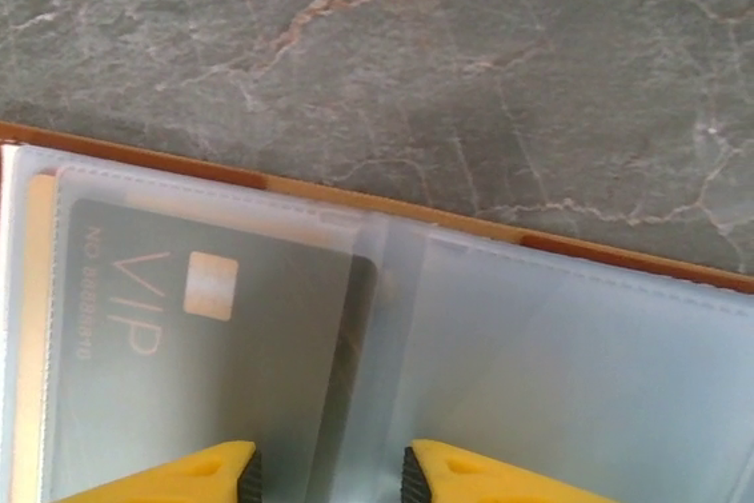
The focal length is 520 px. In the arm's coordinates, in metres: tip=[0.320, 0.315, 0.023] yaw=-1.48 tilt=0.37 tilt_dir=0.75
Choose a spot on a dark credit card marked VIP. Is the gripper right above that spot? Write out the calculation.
Dark credit card marked VIP: pixel (169, 338)
Going straight down, the gripper lands at: (339, 452)
Error right in the picture ~ -0.031 m
Error up in the picture ~ 0.022 m
Picture right, in the arm's axes = (cos(yaw), sin(yaw)) = (cos(-1.48), sin(-1.48)) = (0.091, -0.996)
Picture up, in the arm's axes = (-sin(yaw), cos(yaw)) = (0.996, 0.091)
Move = error right * picture right + error up * picture up = -0.031 * (0.091, -0.996) + 0.022 * (0.996, 0.091) = (0.019, 0.033) m
Goal = tip + move = (0.320, 0.315) + (0.019, 0.033) = (0.339, 0.348) m
Length of the move = sqrt(0.019**2 + 0.033**2) = 0.038 m
Lined up (within 0.02 m)? 0.038 >= 0.02, so no
